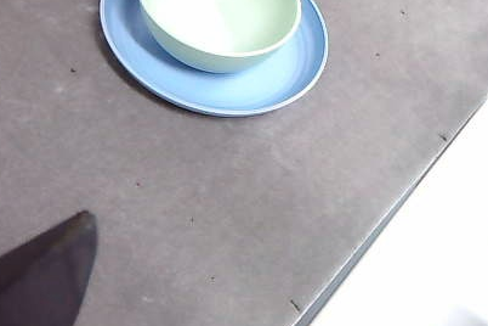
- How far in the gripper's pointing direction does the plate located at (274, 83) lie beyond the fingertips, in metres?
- The plate located at (274, 83): 0.351 metres.
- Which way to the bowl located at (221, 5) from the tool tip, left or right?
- Left, judging by the image.
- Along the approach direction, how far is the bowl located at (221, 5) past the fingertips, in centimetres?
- 40.8 centimetres ahead.
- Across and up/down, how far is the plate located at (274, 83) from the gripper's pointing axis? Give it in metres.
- Shift 0.025 metres left and 0.092 metres down.
